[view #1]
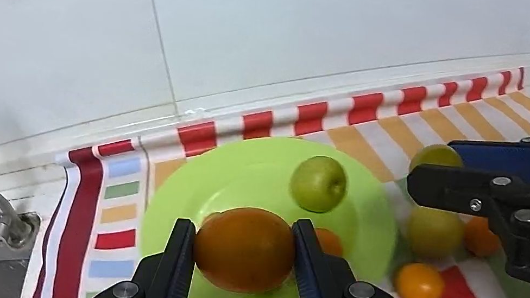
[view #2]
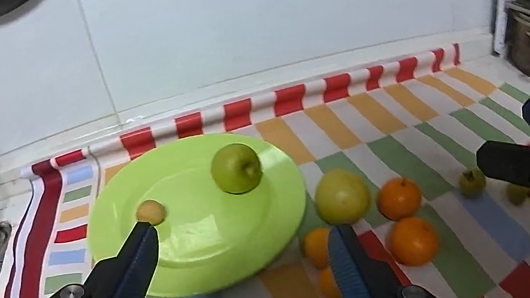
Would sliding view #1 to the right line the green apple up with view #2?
no
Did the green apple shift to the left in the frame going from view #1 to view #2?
yes
